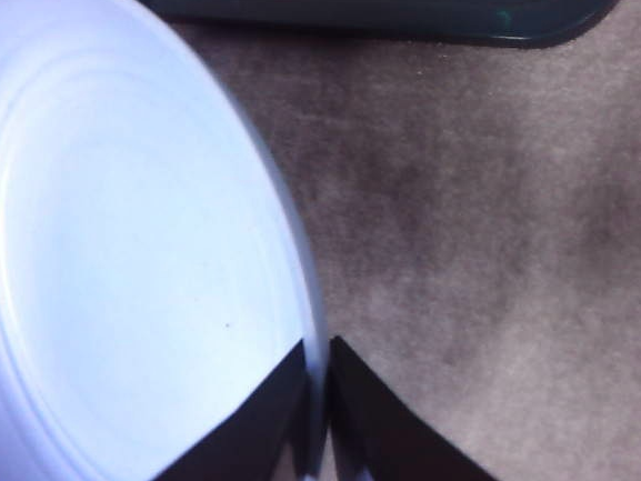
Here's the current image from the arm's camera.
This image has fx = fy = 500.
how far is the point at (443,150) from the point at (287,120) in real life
0.065 metres.

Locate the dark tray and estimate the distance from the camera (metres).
(399,0), 0.171 metres

